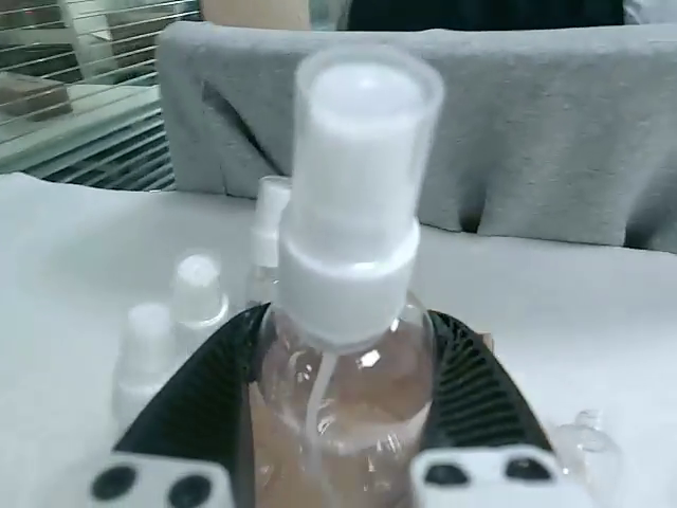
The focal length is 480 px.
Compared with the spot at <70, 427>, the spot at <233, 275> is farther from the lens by 0.123 m.
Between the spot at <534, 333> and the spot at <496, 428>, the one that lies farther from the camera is the spot at <534, 333>.
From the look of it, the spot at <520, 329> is 0.354 m from the camera.
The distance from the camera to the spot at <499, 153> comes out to 0.366 m.
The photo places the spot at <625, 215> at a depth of 0.388 m.
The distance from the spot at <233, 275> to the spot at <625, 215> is 0.333 m.
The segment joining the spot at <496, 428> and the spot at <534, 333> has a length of 0.286 m.
